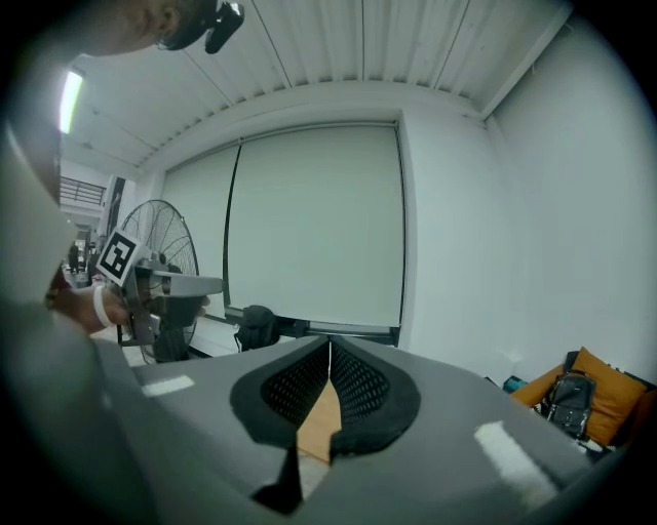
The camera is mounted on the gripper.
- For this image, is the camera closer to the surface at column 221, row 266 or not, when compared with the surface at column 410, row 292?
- no
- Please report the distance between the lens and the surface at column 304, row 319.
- 4.4 feet
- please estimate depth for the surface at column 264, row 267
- 4.6 feet
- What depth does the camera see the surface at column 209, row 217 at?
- 5.0 feet
